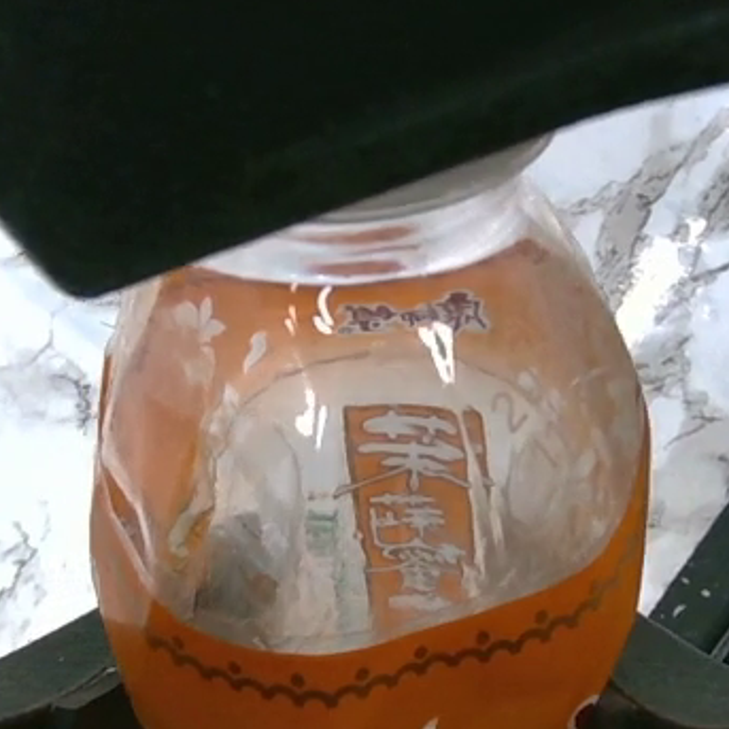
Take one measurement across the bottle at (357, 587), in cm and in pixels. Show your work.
Real size ~ 5.2 cm
Endpoints: (121, 673), (646, 483)
Apparent size = sqrt((646 - 121)**2 + (673 - 483)**2) = 558 px
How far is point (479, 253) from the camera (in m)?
0.074
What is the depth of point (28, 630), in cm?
28.0
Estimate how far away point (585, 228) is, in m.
0.281
